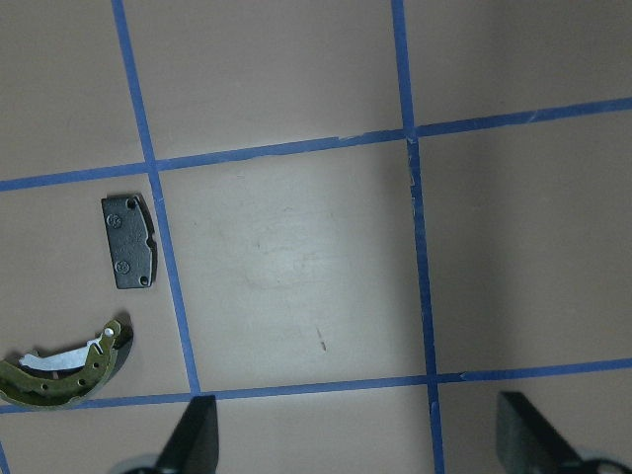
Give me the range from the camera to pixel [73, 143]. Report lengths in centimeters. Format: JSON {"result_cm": 42.9}
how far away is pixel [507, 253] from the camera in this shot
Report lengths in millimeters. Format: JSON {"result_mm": 420}
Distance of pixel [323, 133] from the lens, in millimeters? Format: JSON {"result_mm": 410}
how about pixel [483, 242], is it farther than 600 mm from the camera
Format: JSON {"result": false}
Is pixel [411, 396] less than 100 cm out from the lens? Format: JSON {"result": true}
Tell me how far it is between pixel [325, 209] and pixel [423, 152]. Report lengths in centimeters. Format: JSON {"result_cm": 10.1}
